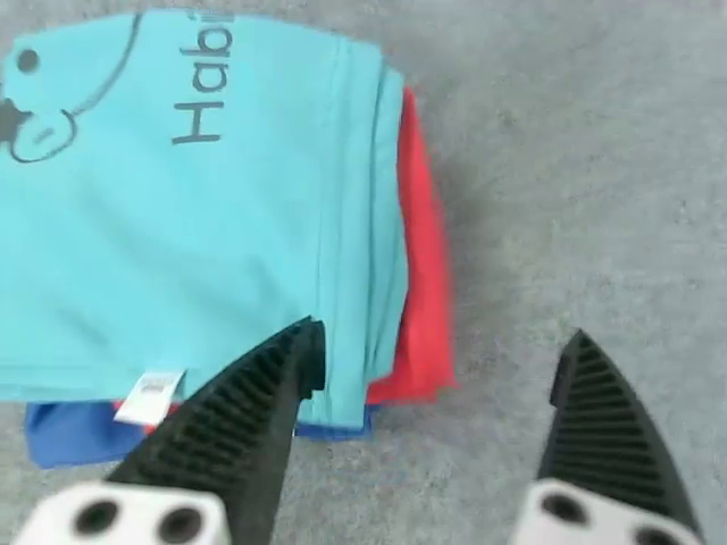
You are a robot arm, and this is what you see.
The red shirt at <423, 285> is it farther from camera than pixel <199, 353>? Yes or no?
Yes
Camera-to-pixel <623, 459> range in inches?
3.5 inches
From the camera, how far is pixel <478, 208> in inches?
12.2 inches
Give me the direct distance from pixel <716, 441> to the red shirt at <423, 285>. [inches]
10.6 inches
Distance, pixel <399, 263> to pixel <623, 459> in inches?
4.4 inches
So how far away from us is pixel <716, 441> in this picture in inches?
13.3 inches
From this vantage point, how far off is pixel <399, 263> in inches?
7.5 inches
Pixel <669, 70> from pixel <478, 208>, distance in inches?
6.3 inches
